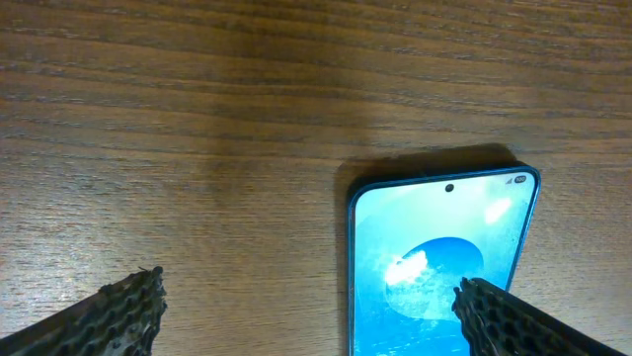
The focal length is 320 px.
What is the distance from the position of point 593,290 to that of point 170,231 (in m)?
0.219

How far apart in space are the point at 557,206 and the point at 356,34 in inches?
4.76

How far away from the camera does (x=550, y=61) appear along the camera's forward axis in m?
0.113

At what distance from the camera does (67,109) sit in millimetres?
94

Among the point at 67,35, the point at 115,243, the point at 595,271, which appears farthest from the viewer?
the point at 595,271

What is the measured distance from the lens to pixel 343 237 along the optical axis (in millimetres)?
131

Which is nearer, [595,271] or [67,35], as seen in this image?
[67,35]

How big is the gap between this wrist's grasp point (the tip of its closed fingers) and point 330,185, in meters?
0.040

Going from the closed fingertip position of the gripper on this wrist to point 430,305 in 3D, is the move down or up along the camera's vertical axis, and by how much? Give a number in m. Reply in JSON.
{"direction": "down", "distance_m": 0.023}

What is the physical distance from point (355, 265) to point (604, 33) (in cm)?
12.3

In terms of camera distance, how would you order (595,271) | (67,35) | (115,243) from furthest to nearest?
(595,271), (115,243), (67,35)

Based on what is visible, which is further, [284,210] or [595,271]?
[595,271]

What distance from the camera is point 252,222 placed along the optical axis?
12.1 cm

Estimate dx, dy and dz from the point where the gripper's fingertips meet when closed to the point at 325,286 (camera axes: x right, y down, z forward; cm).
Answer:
(0.5, 1.3, 4.5)

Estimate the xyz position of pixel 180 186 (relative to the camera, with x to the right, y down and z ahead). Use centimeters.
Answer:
(-4.7, 0.3, 11.0)

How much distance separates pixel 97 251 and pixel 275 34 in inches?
3.90

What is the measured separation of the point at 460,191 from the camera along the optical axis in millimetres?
119

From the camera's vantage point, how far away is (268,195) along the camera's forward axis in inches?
4.62

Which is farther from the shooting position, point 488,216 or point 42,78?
point 488,216

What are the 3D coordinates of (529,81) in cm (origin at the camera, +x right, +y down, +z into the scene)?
(7.8, -3.5, 11.5)

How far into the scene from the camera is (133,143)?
0.334 feet

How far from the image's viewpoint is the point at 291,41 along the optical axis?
3.81 inches

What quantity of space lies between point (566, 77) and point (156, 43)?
14.0 centimetres

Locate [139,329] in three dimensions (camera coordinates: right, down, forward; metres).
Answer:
(-0.047, 0.040, 0.084)

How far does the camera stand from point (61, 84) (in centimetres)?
9.1

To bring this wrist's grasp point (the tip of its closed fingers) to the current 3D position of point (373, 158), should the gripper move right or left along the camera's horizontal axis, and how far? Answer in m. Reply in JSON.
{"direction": "right", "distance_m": 0.022}

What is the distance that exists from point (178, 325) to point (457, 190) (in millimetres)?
127
